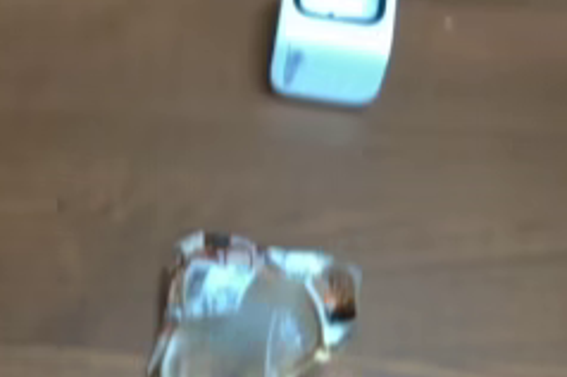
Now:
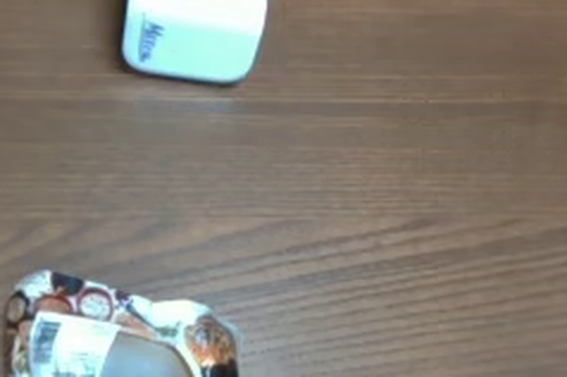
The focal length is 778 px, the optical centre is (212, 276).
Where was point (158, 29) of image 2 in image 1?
[300, 57]
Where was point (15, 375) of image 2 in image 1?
[170, 311]
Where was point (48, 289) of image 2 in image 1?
[201, 246]
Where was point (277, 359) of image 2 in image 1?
[393, 328]
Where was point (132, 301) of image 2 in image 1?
[269, 253]
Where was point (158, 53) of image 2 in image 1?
[299, 77]
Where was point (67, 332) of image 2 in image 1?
[215, 273]
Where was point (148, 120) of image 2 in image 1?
[289, 134]
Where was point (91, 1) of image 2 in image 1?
[245, 43]
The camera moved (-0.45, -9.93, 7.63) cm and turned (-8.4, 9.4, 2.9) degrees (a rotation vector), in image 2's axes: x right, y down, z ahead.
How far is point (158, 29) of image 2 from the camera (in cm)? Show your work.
Same point in image 1: (300, 57)
Lens distortion: small
Corrected for the turn = (300, 57) rotated by (8.4, -9.4, -2.9) degrees = (158, -73)
Parallax in y = -73 - 29 = -102 px
Pixels from centre = -73 - 276 = -349 px
Depth = (focal length * move down - pixels from centre * move ahead) / parallax = (778 * (-9.93) - (-349) * 7.63) / (-102) = (-7725.54 - (-2662.87)) / (-102) = -5062.67 / (-102) = 49.6 cm
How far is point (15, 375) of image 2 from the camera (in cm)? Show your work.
Same point in image 1: (170, 311)
Lens distortion: small
Corrected for the turn = (170, 311) rotated by (8.4, -9.4, -2.9) degrees = (38, 201)
Parallax in y = 201 - 375 = -174 px
Pixels from centre = 201 - 276 = -75 px
Depth = (focal length * move down - pixels from centre * move ahead) / parallax = (778 * (-9.93) - (-75) * 7.63) / (-174) = (-7725.54 - (-572.25)) / (-174) = -7153.29 / (-174) = 41.1 cm
